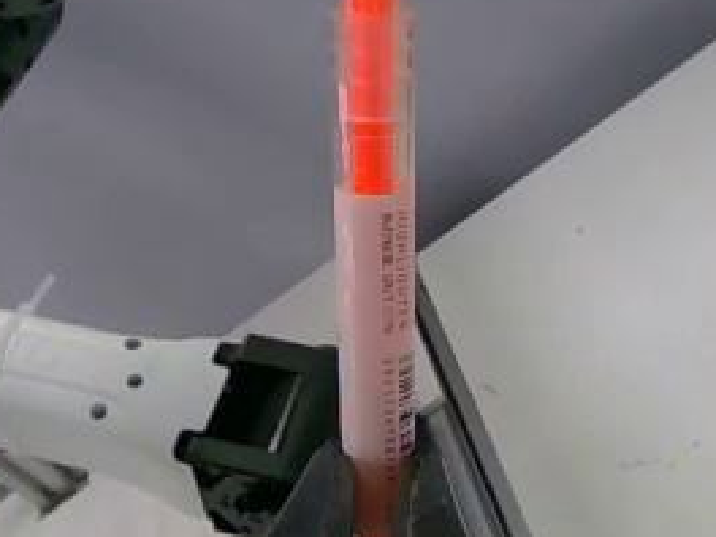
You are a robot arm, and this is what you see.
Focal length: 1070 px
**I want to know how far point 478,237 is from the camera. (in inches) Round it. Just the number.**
27

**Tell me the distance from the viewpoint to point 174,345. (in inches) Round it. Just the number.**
18

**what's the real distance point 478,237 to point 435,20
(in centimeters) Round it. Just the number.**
14

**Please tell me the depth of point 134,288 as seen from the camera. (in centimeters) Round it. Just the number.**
74

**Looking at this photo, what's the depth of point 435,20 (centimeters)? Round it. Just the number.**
68

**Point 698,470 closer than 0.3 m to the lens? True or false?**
false

